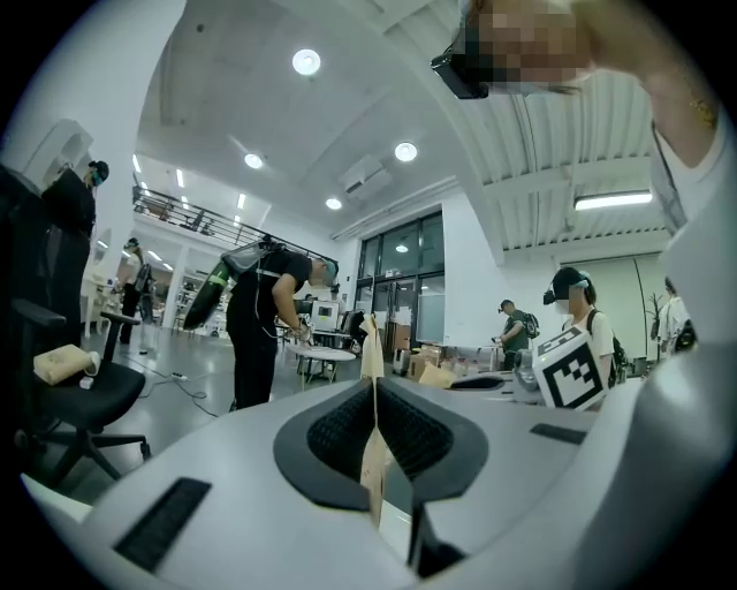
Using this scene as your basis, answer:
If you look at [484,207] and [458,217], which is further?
[458,217]

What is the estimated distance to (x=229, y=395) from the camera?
1276 mm

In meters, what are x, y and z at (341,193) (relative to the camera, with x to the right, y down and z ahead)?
(-0.990, -3.447, 5.468)

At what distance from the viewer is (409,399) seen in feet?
0.263

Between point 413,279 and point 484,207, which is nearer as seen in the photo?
point 484,207

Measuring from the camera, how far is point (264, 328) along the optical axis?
2.926 feet

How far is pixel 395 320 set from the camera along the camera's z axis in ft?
15.800

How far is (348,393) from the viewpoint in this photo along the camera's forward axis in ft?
0.283

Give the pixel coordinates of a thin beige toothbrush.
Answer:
(372, 340)

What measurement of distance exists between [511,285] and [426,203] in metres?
3.187

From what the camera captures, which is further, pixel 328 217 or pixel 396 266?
pixel 328 217

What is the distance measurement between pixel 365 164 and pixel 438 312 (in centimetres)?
432.4

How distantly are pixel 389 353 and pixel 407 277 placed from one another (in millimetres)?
2184

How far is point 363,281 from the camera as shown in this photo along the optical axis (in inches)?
232.77

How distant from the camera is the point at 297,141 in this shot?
12.183ft

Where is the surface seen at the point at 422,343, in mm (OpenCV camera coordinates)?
(1275, 1258, 4088)

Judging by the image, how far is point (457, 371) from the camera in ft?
8.796

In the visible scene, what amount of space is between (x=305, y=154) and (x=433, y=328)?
6.026 m
